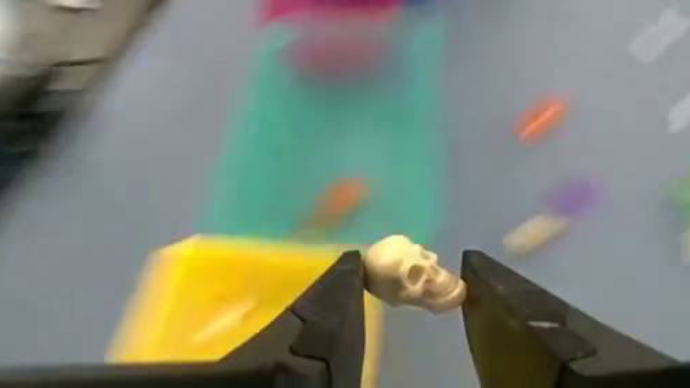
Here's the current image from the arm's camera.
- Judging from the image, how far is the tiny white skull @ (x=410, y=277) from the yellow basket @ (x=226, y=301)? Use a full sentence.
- A straight line from the tiny white skull @ (x=410, y=277) to the yellow basket @ (x=226, y=301) would be 20.7 cm long.
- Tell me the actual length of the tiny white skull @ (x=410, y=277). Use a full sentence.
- Taking its longest dimension, the tiny white skull @ (x=410, y=277) measures about 2.4 cm.
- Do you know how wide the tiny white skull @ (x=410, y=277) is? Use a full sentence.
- Width-wise, the tiny white skull @ (x=410, y=277) comes in at 1.4 cm.
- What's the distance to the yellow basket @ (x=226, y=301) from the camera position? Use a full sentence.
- In camera coordinates, the yellow basket @ (x=226, y=301) has a depth of 27.9 cm.
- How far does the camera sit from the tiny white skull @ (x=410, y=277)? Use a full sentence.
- The camera sees the tiny white skull @ (x=410, y=277) at a depth of 10.2 cm.
